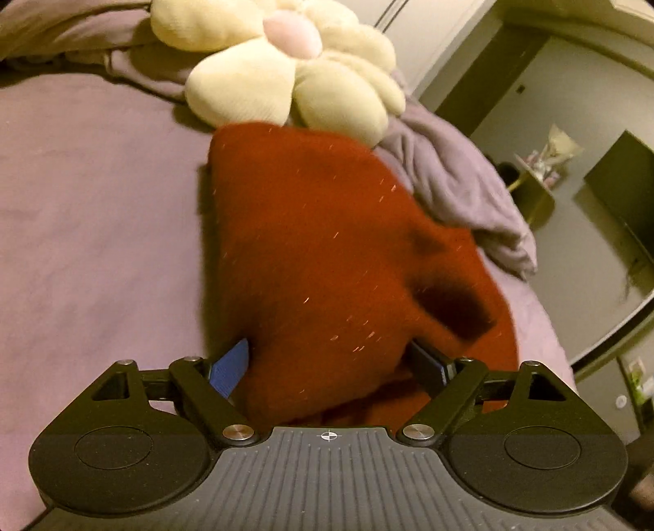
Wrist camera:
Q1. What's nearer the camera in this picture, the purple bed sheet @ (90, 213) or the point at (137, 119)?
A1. the purple bed sheet @ (90, 213)

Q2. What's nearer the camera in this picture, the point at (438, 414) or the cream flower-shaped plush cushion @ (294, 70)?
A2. the point at (438, 414)

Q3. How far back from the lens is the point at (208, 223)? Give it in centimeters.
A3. about 25.6 centimeters

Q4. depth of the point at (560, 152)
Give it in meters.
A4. about 1.593 meters

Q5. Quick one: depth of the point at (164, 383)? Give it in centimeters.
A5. about 8.4 centimeters

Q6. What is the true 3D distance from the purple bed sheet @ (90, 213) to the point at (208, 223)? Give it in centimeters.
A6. about 10.9 centimeters

